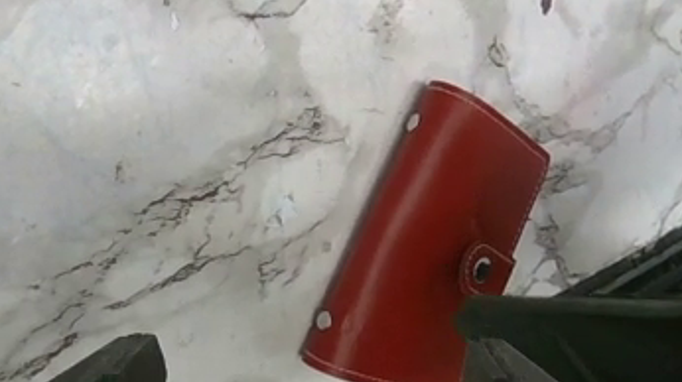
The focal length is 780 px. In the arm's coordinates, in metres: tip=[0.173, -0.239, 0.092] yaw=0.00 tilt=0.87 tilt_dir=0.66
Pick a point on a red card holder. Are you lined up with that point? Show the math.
Red card holder: at (454, 193)
Where the gripper would land if it went straight down: (112, 245)
Gap right in the picture: about 0.117 m
Gap up in the picture: about -0.007 m, ignoring height (the point only appears above the landing spot because of the viewpoint)
Picture right, in the arm's axes = (cos(yaw), sin(yaw)) = (cos(0.00), sin(0.00)) = (1.000, 0.000)
Picture up, in the arm's axes = (-sin(yaw), cos(yaw)) = (0.000, 1.000)
Move = gap right * picture right + gap up * picture up = 0.117 * (1.000, 0.000) + (-0.007) * (0.000, 1.000) = (0.117, -0.007) m
New position = tip + move = (0.173, -0.239) + (0.117, -0.007) = (0.290, -0.246) m
Length of the move = sqrt(0.117^2 + (-0.007)^2) = 0.117 m
Lined up (within 0.02 m)? 0.117 >= 0.02, so no
